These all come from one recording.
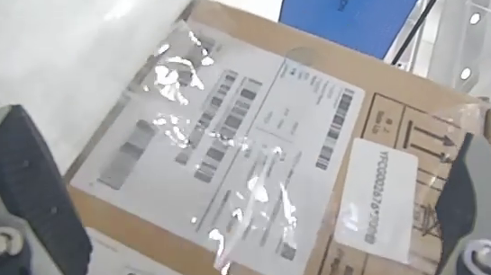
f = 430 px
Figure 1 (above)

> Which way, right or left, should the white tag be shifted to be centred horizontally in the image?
left
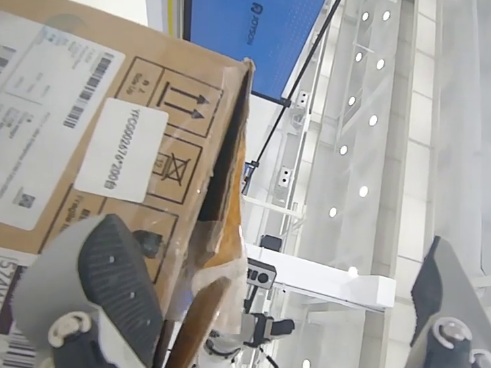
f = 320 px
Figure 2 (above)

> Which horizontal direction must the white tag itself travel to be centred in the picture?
right
